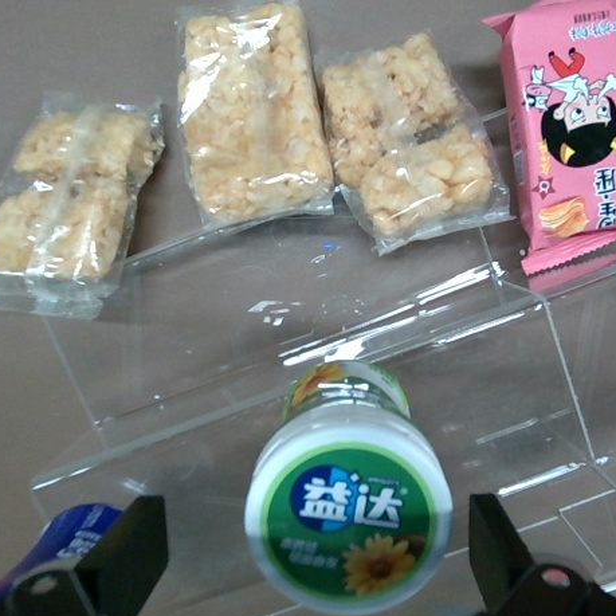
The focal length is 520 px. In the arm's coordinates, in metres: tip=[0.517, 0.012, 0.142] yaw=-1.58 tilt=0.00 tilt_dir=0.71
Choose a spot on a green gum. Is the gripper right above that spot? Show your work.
Green gum: pixel (349, 503)
Where the gripper would land: (322, 500)
Offset right in the image ≈ 0.009 m
Offset up in the image ≈ 0.010 m
Image right, in the arm's axes = (cos(yaw), sin(yaw)) = (cos(-1.58), sin(-1.58)) = (-0.009, -1.000)
Image up, in the arm's axes = (-sin(yaw), cos(yaw)) = (1.000, -0.009)
Move = offset right × image right + offset up × image up = 0.009 × (-0.009, -1.000) + 0.010 × (1.000, -0.009) = (0.010, -0.009) m
Goal = tip + move = (0.517, 0.012) + (0.010, -0.009) = (0.527, 0.003) m
Length of the move = √(0.010² + (-0.009)²) = 0.013 m
Lined up (within 0.02 m)? 0.013 < 0.02, so yes
